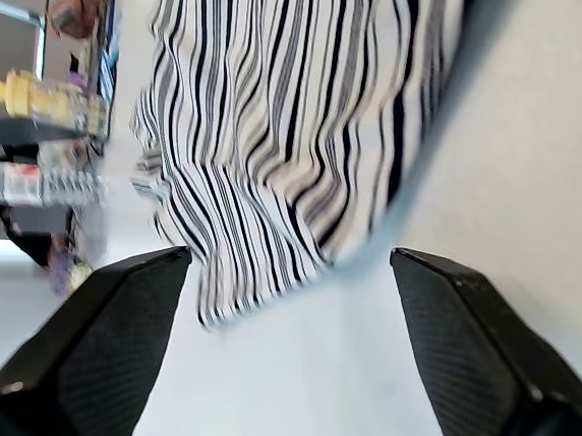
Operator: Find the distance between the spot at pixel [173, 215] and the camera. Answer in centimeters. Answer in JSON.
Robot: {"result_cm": 28.6}
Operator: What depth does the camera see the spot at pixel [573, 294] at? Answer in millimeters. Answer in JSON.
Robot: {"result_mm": 73}
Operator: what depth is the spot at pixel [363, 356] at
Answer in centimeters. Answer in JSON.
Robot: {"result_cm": 11.3}
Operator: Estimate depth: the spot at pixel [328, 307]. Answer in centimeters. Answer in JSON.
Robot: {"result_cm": 13.0}
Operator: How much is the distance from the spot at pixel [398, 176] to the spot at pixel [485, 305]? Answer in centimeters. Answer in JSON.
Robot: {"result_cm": 5.7}
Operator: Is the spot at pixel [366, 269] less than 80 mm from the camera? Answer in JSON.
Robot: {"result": false}
